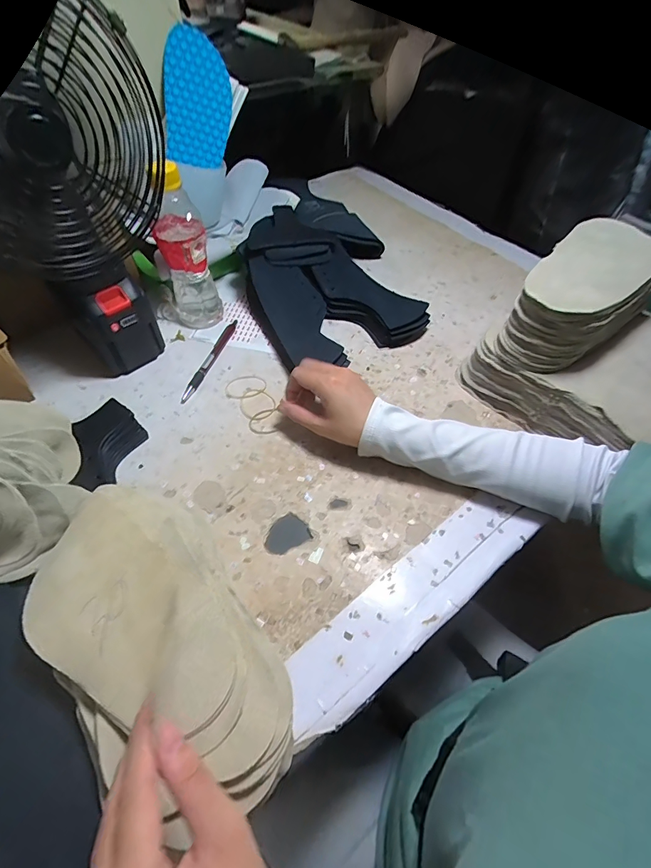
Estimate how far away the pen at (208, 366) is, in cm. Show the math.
Opposite edges: (235, 320), (181, 403)
Real size parallel to the image plane ≈ 12.6 cm
Size in the image = sqrt((235 - 181)^2 + (403 - 320)^2) = 99 px
Focal length ≈ 400 px
Depth = focal length * real size / size in the image = 400 * 12.6 / 99 = 50.9 cm
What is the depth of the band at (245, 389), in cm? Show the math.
Opposite edges: (224, 392), (265, 382)
Real size parallel to the image plane ≈ 5.1 cm
Size in the image = sqrt((265 - 224)^2 + (392 - 382)^2) = 42 px
Depth = focal length * real size / size in the image = 400 * 5.1 / 42 = 48.6 cm
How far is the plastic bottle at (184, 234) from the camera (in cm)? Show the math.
Opposite edges: (167, 160), (213, 326)
Real size parallel to the image plane ≈ 20.5 cm
Size in the image = sqrt((213 - 167)^2 + (326 - 160)^2) = 172 px
Depth = focal length * real size / size in the image = 400 * 20.5 / 172 = 47.7 cm
